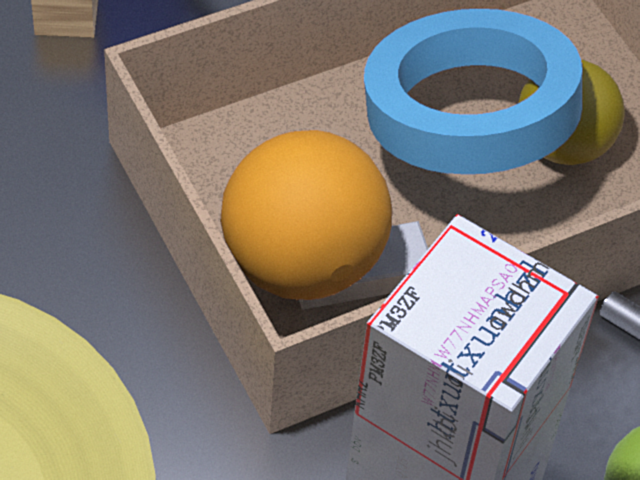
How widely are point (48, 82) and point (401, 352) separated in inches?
15.28

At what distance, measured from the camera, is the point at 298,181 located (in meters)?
0.903

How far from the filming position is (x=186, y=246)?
0.965 m

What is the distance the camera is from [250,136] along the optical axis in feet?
3.428

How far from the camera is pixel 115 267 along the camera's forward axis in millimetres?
994

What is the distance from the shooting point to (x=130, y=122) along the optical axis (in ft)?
3.225

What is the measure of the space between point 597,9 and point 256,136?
0.221 m

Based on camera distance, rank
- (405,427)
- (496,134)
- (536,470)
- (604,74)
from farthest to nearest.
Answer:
(604,74), (496,134), (536,470), (405,427)

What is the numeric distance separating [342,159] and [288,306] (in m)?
0.103

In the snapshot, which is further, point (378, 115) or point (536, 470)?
point (378, 115)

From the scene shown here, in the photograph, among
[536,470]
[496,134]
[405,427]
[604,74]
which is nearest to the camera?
[405,427]

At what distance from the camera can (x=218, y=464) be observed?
0.930m

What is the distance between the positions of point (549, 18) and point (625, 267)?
0.191 metres

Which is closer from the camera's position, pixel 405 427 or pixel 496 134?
pixel 405 427

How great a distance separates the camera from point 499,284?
2.493 ft

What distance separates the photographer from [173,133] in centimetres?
104.3

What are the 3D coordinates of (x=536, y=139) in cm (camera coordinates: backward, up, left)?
(-94.9, 5.0, -10.7)

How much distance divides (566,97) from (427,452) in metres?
0.243

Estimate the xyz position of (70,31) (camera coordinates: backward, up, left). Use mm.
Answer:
(-1080, 117, 140)

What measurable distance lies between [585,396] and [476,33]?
0.199 meters

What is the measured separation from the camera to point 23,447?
925 mm

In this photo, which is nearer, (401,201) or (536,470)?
(536,470)

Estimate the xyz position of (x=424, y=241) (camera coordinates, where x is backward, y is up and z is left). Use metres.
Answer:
(-0.989, -0.001, -0.054)
